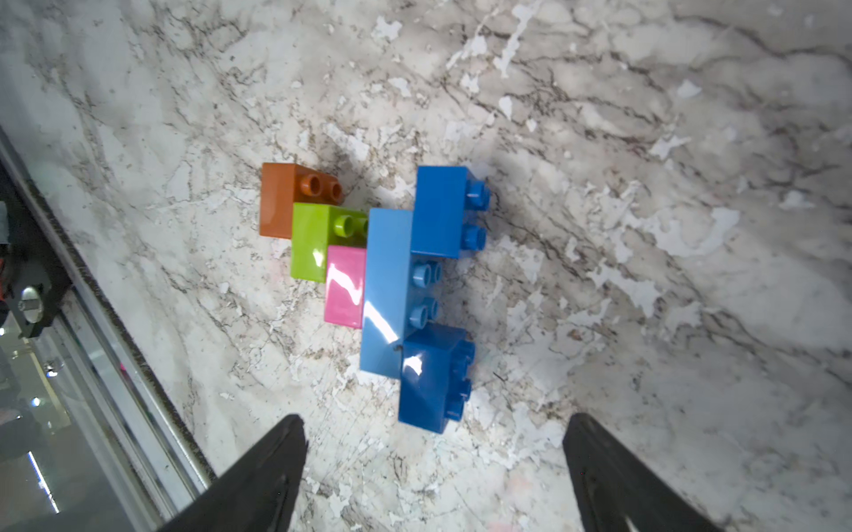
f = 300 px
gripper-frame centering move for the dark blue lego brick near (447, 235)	6mm right, then 48mm up.
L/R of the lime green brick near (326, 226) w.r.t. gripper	Left.
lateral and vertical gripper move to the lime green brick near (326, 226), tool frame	44mm left, then 45mm up.
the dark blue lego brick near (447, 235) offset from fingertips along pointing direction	40mm.
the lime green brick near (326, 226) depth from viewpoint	127mm.
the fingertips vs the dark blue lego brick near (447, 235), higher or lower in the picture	Lower.
